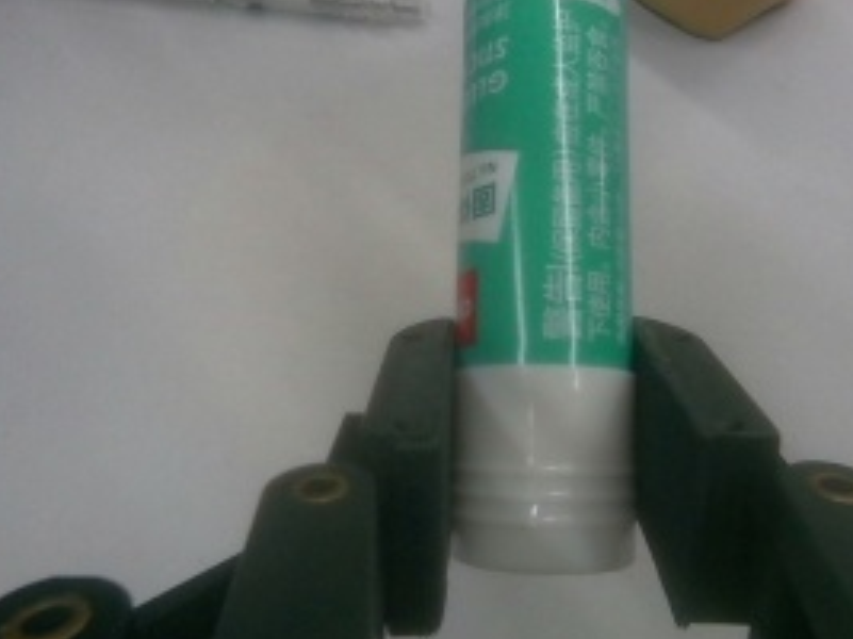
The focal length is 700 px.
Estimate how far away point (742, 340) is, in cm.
17.9
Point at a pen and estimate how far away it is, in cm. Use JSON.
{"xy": [353, 7], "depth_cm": 22.5}
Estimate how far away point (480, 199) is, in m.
0.082
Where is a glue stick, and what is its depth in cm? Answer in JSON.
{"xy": [541, 276], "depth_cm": 7.7}
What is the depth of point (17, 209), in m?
0.188
